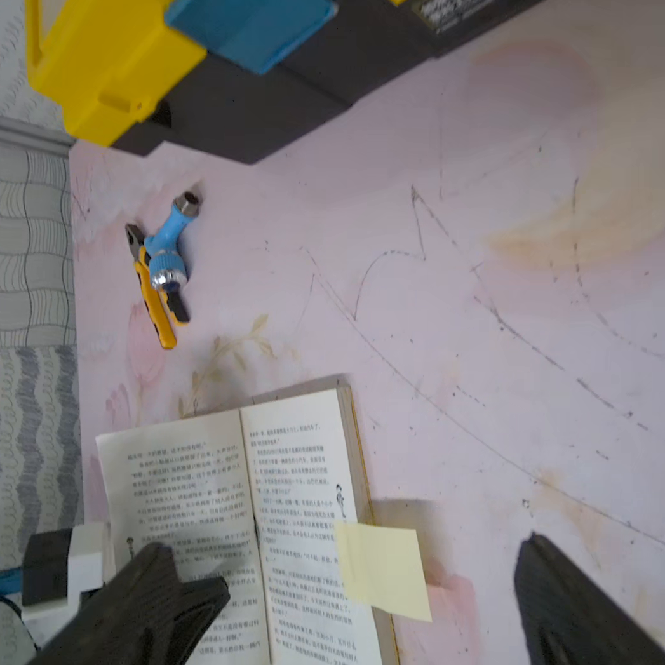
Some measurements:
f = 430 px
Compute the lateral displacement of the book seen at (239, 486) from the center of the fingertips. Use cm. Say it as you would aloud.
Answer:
Nine centimetres left.
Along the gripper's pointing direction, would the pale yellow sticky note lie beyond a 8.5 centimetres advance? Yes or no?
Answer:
Yes.
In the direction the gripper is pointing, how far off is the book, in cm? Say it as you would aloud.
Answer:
Twenty-two centimetres.
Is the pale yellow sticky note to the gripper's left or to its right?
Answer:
Right.
